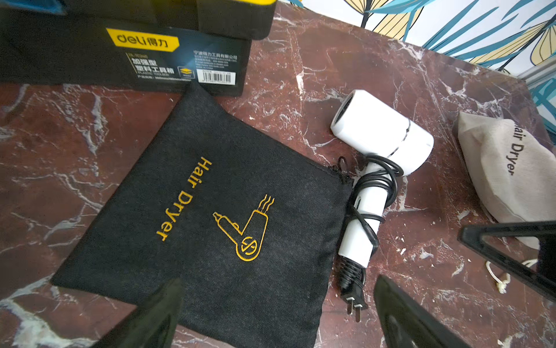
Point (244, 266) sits 20.9 cm from the camera.
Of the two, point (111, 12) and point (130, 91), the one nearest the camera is point (111, 12).
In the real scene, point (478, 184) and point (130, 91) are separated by 51.6 cm, point to point.
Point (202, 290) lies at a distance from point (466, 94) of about 60.3 cm.
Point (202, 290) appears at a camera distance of 19.0 cm.
